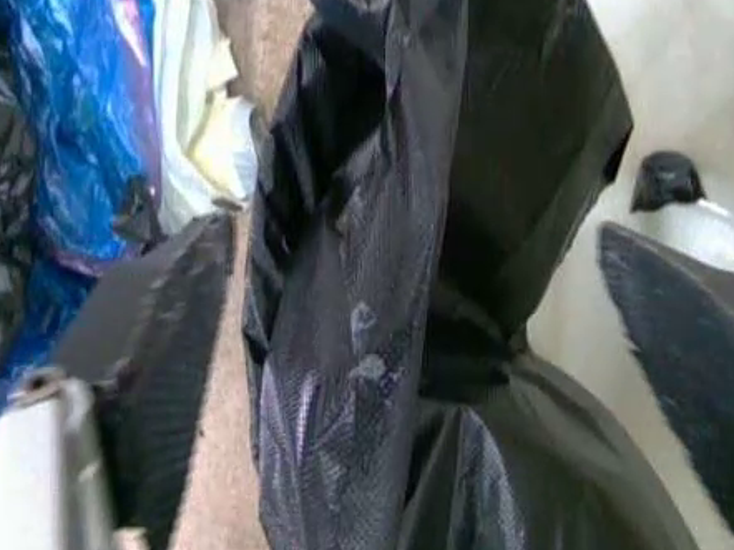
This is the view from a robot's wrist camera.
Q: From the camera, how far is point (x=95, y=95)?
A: The camera is 20.0 in from point (x=95, y=95).
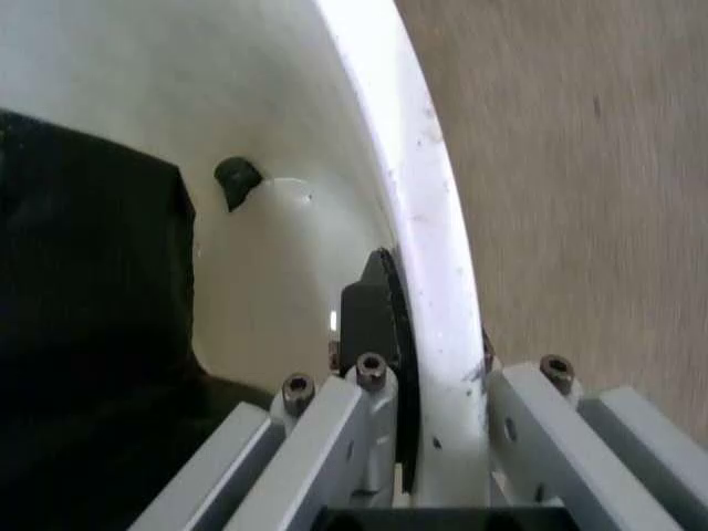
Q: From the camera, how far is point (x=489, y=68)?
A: The camera is 15.9 in from point (x=489, y=68).
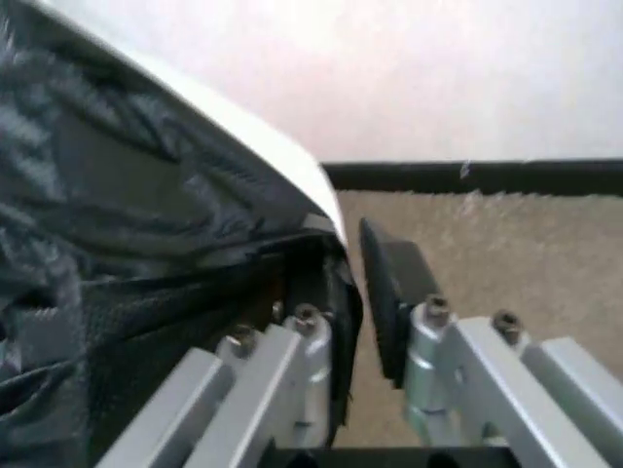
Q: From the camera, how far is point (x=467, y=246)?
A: The camera is 18.8 in from point (x=467, y=246).
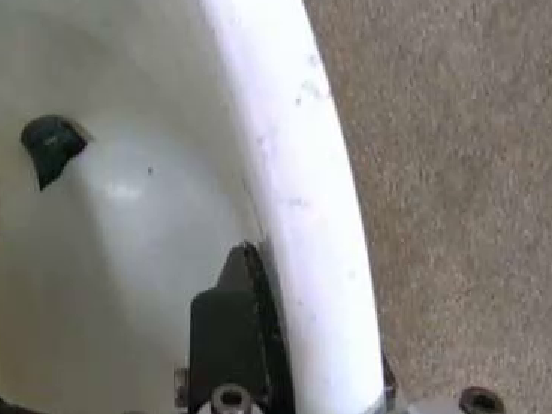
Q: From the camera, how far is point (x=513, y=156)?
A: The camera is 12.1 in from point (x=513, y=156).
